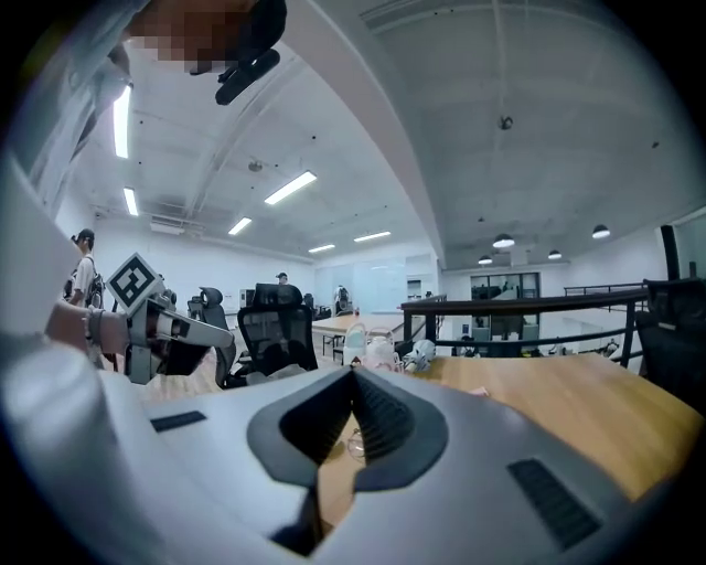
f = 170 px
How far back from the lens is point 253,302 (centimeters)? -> ~90.3 cm
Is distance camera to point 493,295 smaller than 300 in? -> yes
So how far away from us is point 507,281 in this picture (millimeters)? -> ~4963 mm
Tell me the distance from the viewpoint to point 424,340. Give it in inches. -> ~29.5 in
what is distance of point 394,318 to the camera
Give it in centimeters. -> ~205.7 cm
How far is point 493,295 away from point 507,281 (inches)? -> ~31.1 in
